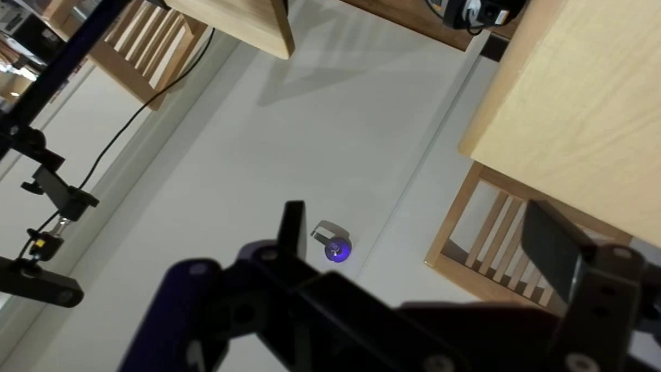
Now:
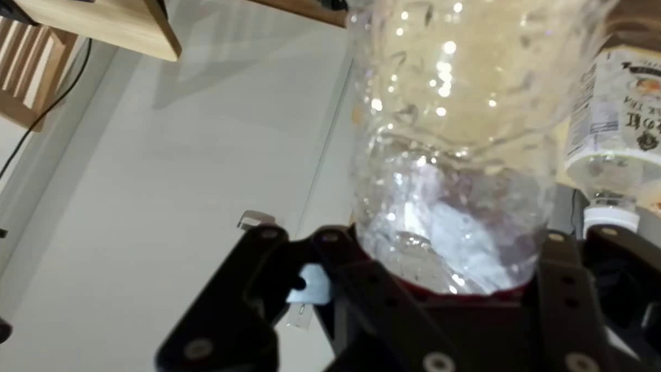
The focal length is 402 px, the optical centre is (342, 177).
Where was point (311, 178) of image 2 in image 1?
[396, 199]
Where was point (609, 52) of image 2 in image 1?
out of view
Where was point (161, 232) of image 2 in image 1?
[241, 223]
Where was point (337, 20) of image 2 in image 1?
[453, 40]
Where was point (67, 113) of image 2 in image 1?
[183, 97]
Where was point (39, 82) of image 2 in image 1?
[165, 65]
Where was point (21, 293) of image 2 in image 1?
[113, 253]
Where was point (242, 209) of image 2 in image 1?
[318, 218]
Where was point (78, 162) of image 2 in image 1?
[183, 143]
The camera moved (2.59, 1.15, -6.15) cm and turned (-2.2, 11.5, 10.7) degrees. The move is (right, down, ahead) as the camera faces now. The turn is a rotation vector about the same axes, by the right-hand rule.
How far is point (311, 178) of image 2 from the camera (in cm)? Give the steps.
Same point in image 1: (396, 199)
Lens distortion: small
Without the rotation = (396, 199) rotated by (2.2, -11.5, -10.7) degrees = (317, 181)
Disparity in x = 317 - 311 = 6 px, too small to triangulate
Depth: about 155.8 cm
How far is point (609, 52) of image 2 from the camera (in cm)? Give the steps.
Same point in image 1: out of view, so can't triangulate
Depth: about 29.3 cm
